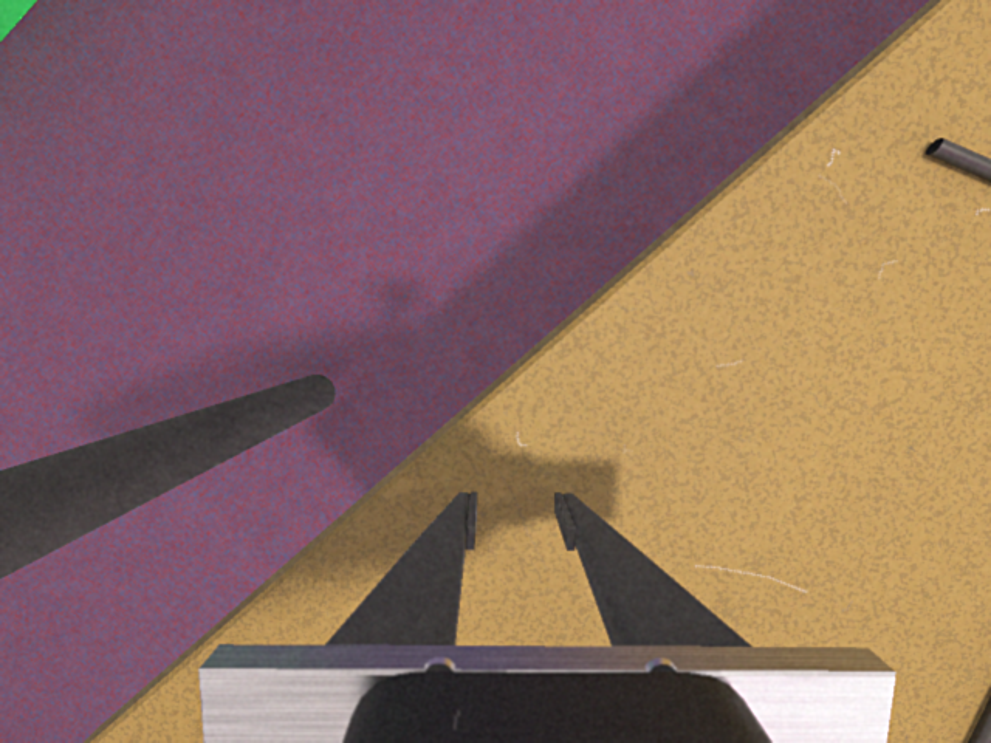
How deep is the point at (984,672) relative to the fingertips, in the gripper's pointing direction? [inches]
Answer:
0.2 in
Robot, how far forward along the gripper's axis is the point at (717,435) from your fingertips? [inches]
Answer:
0.3 in
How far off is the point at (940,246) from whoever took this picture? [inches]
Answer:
6.0 in
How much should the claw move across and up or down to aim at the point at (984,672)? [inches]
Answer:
7.3 in to the right, 2.9 in down
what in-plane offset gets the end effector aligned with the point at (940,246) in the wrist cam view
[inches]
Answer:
5.9 in to the right, 3.5 in up
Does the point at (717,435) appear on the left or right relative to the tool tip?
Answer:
right
